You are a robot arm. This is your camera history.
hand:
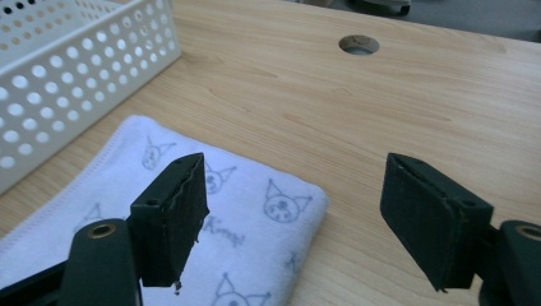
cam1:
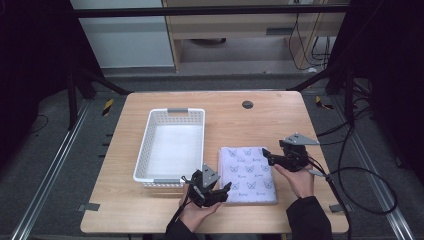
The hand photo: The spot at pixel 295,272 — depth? 15.1 cm.
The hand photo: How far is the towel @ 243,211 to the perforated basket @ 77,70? 19.4 cm.
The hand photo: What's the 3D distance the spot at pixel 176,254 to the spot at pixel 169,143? 14.0 cm.
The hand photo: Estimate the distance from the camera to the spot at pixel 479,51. 32.2 cm.
